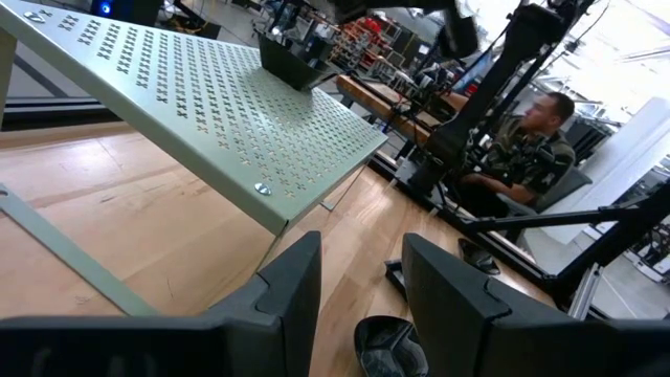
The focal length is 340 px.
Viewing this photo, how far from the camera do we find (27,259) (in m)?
0.239

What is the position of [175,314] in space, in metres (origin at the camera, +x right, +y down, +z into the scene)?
(-0.126, 0.095, 0.262)

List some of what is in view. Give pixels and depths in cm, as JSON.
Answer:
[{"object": "dark plate", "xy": [295, 63], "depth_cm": 37.7}]

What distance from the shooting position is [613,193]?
3440 millimetres

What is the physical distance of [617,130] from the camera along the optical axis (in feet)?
11.774

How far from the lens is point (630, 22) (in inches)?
145.03

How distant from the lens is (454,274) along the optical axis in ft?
0.250

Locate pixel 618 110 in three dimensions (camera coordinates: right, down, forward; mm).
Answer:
(3276, -952, 3913)

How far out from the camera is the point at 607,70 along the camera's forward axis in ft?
12.706

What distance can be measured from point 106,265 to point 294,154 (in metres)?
0.174

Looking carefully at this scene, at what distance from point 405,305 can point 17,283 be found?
0.376 metres

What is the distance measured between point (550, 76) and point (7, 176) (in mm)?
4991

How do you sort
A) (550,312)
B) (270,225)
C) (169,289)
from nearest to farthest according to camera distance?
(550,312)
(270,225)
(169,289)

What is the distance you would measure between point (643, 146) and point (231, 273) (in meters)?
4.340

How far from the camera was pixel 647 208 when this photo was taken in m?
0.763

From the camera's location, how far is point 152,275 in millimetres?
278

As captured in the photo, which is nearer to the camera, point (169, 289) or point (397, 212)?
point (169, 289)

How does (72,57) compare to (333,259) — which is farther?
(333,259)
